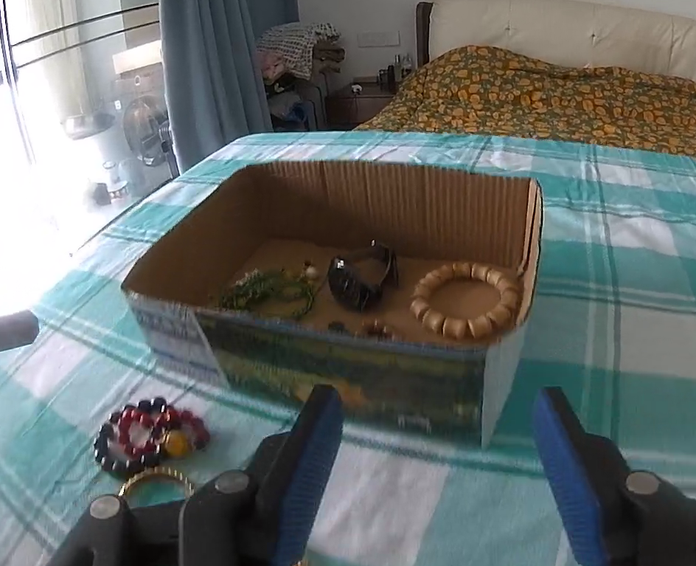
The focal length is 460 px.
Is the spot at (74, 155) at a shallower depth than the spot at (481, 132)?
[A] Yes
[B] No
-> B
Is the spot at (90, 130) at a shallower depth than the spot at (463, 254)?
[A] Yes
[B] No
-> B
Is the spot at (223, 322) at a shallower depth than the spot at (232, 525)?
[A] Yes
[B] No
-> B
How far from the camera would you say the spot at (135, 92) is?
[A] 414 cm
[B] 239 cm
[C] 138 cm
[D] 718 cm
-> B
